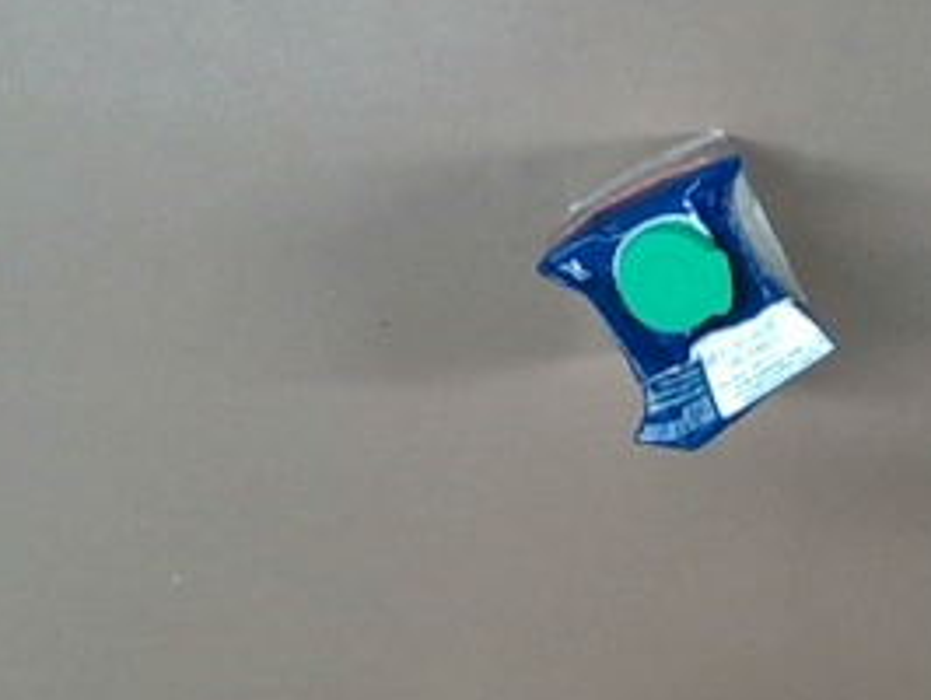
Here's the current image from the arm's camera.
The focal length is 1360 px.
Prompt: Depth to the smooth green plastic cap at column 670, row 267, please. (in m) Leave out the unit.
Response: 0.39

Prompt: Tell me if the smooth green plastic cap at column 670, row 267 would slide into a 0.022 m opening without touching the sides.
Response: Nope.

